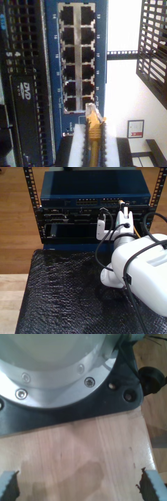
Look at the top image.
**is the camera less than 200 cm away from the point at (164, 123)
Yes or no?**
No

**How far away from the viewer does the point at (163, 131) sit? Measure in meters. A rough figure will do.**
4.09 m

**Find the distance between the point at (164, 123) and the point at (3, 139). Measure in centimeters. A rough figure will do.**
424 cm

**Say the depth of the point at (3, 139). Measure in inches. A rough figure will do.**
7 in

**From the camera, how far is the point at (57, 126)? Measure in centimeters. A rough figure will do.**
18 cm

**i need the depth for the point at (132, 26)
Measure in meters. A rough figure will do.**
1.12 m

